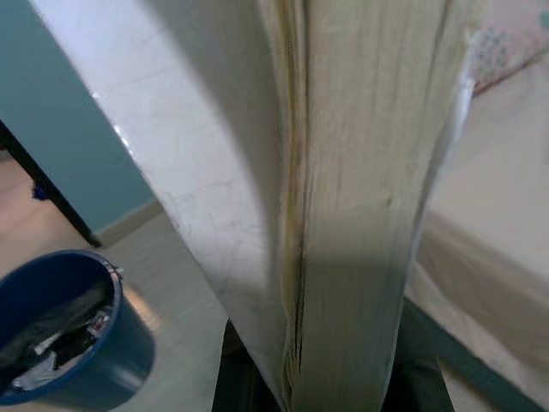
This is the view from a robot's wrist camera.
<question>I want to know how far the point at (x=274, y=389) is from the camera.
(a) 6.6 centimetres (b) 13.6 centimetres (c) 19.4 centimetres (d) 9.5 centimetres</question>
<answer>a</answer>
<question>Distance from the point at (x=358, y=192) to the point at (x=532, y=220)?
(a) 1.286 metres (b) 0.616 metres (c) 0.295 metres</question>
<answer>b</answer>
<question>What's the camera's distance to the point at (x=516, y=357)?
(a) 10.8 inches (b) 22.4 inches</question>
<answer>b</answer>
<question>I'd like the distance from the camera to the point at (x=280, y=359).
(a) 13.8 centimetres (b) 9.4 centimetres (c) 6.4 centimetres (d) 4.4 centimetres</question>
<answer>c</answer>
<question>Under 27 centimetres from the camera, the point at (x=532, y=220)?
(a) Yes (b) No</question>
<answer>b</answer>
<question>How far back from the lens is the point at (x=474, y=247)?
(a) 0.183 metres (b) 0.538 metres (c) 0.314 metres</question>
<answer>b</answer>
